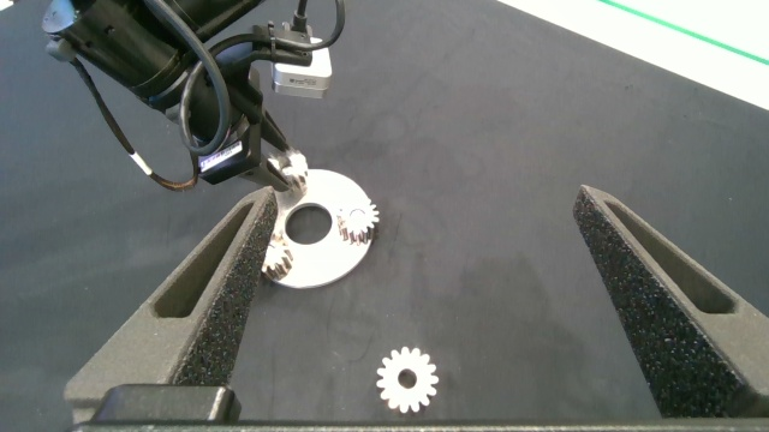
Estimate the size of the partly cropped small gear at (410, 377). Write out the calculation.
Physical size ≈ 5.0 cm
Edges: (381, 397), (432, 363)
Apparent size = sqrt((432 - 381)^2 + (397 - 363)^2) = 61 px
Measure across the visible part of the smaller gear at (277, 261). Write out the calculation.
Physical size ≈ 4.0 cm
Edges: (273, 278), (284, 239)
Apparent size = sqrt((284 - 273)^2 + (278 - 239)^2) = 41 px
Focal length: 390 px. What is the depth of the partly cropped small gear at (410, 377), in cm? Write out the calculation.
Depth = focal length * physical size / apparent size = 390 * 5.0 / 61 = 32.0 cm
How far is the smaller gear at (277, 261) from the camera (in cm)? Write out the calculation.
Depth = focal length * physical size / apparent size = 390 * 4.0 / 41 = 38.0 cm
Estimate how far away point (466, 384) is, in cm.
34.9
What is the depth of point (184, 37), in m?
0.246
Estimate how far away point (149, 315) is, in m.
0.077
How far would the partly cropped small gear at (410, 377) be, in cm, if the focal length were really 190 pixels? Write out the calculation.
Depth = focal length * physical size / apparent size = 190 * 5.0 / 61 = 15.6 cm
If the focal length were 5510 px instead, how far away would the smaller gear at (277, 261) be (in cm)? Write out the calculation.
Depth = focal length * physical size / apparent size = 5510 * 4.0 / 41 = 537.6 cm
